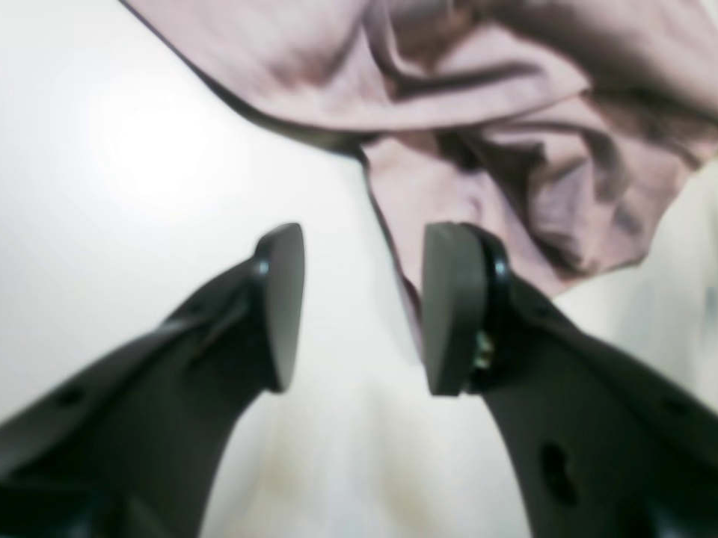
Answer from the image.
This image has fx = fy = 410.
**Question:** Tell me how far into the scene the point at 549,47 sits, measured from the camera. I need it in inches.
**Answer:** The point at 549,47 sits about 9.0 inches away.

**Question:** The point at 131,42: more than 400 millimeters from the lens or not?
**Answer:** No.

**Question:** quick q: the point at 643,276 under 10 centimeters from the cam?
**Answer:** No.

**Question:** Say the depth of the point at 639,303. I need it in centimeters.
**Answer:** 31.5 centimeters or so.

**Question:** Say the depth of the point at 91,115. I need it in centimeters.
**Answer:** It's about 18.7 centimeters away.

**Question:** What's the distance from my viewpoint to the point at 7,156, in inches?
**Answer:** 6.8 inches from the camera.

